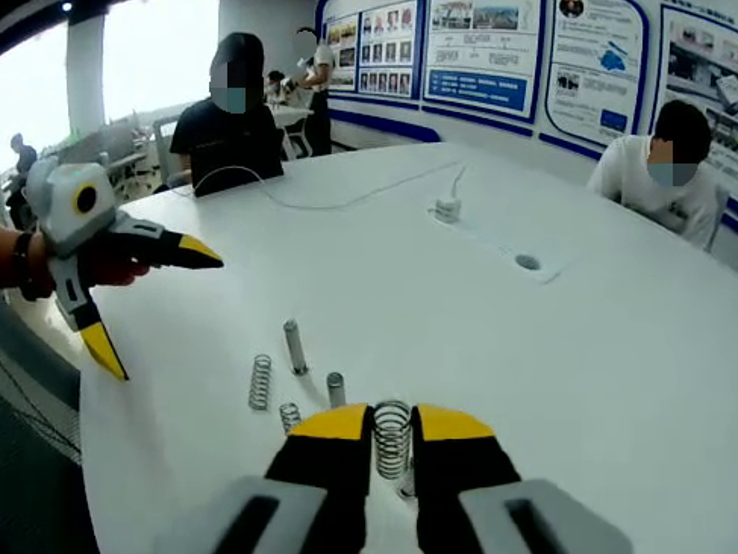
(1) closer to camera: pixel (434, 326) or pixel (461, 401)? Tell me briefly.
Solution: Pixel (461, 401), by the look of it.
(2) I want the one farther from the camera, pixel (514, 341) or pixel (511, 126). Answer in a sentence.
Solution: That would be pixel (511, 126).
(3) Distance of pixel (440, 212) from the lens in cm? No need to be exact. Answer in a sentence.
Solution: It's about 53 centimeters away.
